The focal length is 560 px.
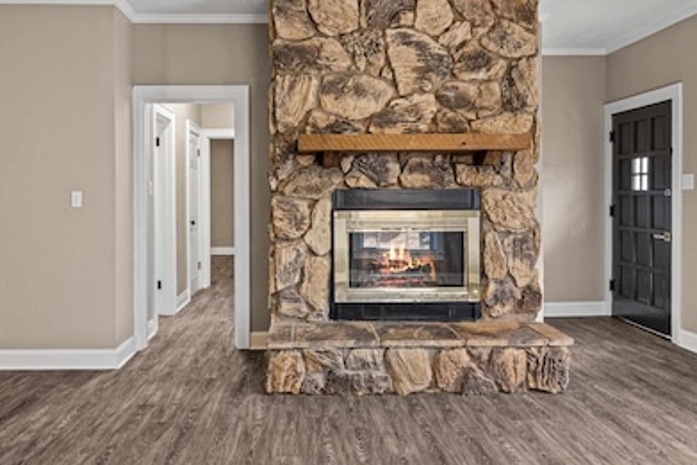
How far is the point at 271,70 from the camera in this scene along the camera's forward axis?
12.5 ft

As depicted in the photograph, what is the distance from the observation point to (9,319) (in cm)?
384

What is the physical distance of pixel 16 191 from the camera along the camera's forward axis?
380 cm

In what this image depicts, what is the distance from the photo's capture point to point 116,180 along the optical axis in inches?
153

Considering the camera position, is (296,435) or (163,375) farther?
(163,375)

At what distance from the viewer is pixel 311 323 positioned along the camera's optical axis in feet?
12.5

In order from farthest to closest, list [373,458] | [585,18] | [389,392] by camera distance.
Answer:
[585,18] → [389,392] → [373,458]

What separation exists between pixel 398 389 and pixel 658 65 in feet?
11.6

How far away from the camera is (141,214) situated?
4256 millimetres

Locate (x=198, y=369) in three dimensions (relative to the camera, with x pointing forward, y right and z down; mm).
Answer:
(3913, -1053, 953)

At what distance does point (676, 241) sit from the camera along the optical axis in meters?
4.64

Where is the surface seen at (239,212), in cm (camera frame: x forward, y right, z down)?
(428, -85, -16)

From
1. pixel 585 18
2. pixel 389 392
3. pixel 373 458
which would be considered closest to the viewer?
pixel 373 458

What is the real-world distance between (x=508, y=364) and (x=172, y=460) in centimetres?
203

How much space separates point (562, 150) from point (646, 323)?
171 centimetres

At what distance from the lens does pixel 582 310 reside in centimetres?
561

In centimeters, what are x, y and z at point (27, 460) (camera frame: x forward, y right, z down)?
(259, -150, 106)

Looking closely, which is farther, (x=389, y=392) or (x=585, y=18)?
(x=585, y=18)

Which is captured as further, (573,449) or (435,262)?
(435,262)

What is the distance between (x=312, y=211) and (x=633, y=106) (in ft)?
10.4

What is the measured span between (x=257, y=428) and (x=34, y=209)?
2258 mm

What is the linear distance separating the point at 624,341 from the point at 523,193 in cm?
175

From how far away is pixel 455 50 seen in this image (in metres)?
3.86
